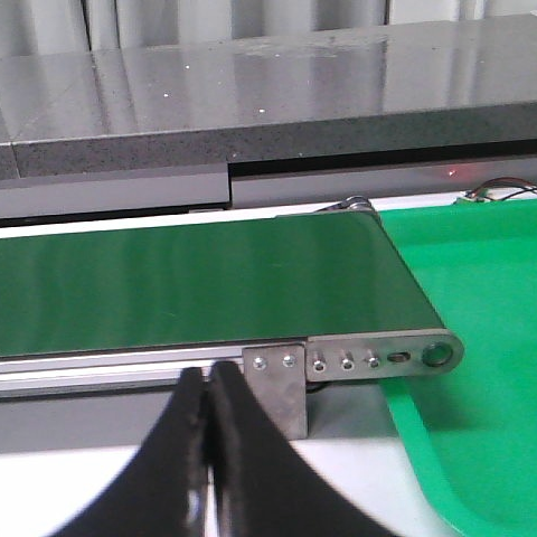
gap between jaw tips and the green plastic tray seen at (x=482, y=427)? about 26.1 cm
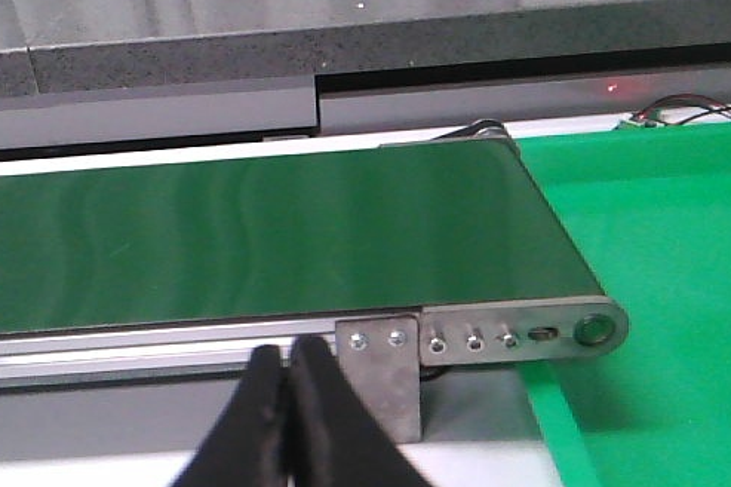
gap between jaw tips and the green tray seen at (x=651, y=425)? about 26.1 cm
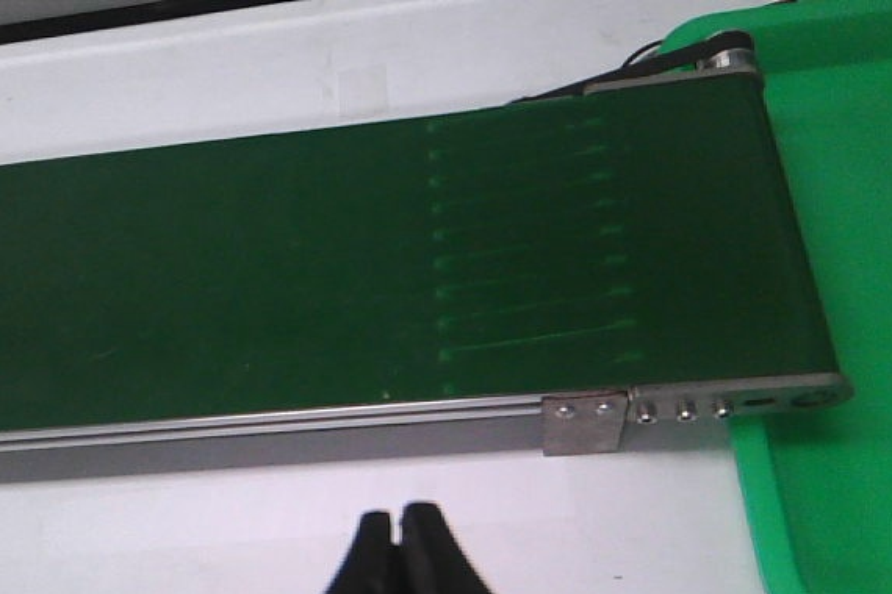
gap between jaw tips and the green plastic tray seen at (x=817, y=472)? about 28.8 cm
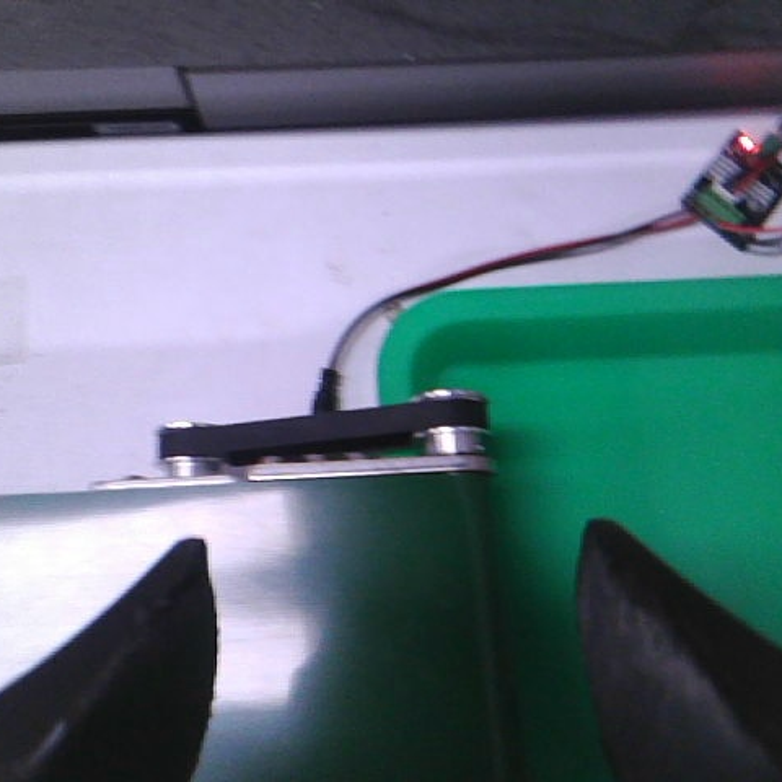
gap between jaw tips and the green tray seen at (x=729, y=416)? about 25.9 cm
